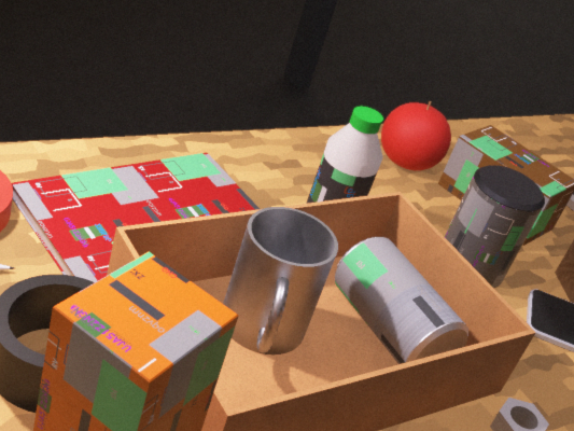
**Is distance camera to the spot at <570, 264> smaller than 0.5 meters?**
No

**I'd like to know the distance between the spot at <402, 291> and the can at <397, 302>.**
0.011 meters

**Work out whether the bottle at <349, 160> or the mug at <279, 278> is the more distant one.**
The bottle

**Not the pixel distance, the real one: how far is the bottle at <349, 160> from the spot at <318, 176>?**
0.048 meters

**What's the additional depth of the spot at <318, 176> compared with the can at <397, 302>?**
0.135 meters

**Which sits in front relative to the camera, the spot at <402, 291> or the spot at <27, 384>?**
The spot at <27, 384>

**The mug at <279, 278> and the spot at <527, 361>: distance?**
0.286 meters

